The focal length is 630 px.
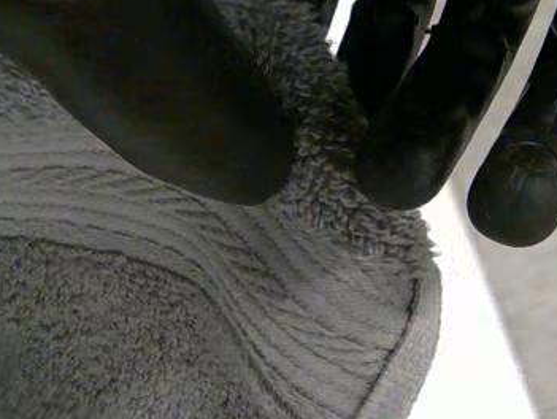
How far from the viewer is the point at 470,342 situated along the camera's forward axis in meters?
0.534

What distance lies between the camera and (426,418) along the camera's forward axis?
1.441 feet

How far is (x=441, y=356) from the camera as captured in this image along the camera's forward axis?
1.605ft

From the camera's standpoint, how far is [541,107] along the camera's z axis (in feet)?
0.371

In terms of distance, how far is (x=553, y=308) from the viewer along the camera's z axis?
0.561m

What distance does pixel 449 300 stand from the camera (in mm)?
538
